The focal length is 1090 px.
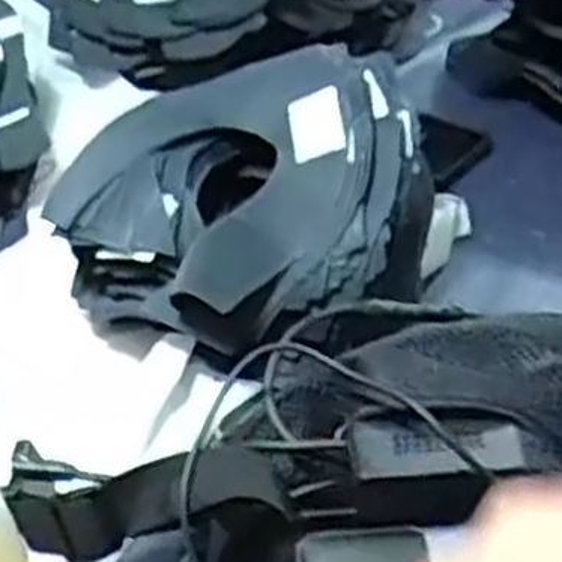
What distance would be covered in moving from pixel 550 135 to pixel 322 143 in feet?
0.869

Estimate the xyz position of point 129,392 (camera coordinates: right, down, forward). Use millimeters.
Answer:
(-89, 66, 639)

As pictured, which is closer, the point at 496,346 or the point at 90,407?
the point at 496,346

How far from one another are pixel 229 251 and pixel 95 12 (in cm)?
35.8

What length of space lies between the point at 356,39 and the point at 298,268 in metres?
0.358

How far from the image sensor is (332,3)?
0.872 metres

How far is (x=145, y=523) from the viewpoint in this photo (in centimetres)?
50.9

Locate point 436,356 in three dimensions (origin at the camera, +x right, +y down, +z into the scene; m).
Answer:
(0.075, 0.037, 0.527)

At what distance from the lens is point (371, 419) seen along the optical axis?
49.7 cm

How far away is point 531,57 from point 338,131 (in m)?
0.283

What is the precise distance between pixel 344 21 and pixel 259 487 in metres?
0.507

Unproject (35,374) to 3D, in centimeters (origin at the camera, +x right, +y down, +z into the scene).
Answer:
(-15.0, 5.8, 66.4)

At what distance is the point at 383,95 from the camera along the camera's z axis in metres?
0.659

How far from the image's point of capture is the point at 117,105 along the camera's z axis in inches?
35.40

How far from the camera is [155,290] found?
0.615 metres

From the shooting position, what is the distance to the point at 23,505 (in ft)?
1.696

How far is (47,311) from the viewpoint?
67.6 centimetres

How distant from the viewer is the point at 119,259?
60.5 centimetres

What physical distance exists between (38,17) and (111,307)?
462 millimetres
